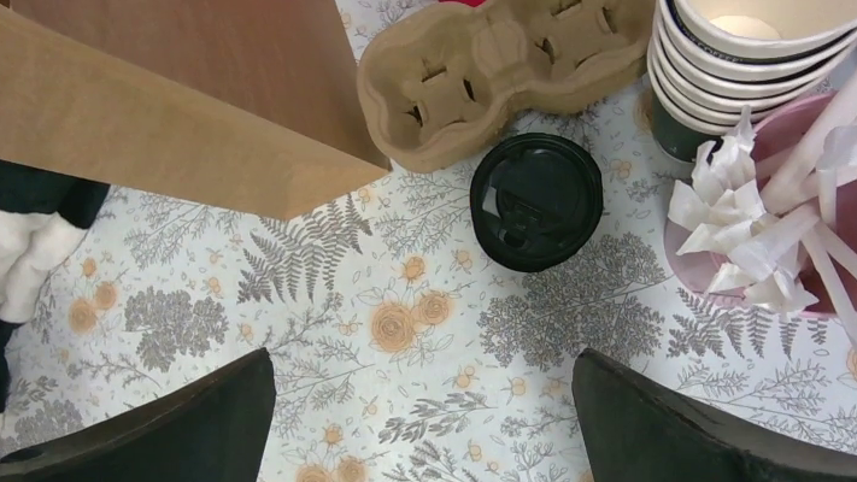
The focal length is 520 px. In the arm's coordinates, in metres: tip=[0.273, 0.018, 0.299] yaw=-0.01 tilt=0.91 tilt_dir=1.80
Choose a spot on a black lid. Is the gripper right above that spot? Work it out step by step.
Black lid: pixel (535, 183)
Where the gripper would land: (532, 315)
Error right in the picture ~ 0.009 m
Error up in the picture ~ 0.098 m
Picture right, in the arm's axes = (cos(yaw), sin(yaw)) = (cos(-0.01), sin(-0.01)) = (1.000, -0.010)
Picture up, in the arm's axes = (-sin(yaw), cos(yaw)) = (0.010, 1.000)
Move = error right * picture right + error up * picture up = 0.009 * (1.000, -0.010) + 0.098 * (0.010, 1.000) = (0.010, 0.098) m
Goal = tip + move = (0.273, 0.018) + (0.010, 0.098) = (0.283, 0.116) m
Distance to move = sqrt(0.010**2 + 0.098**2) = 0.099 m
Lined up (within 0.02 m)? 0.099 >= 0.02, so no
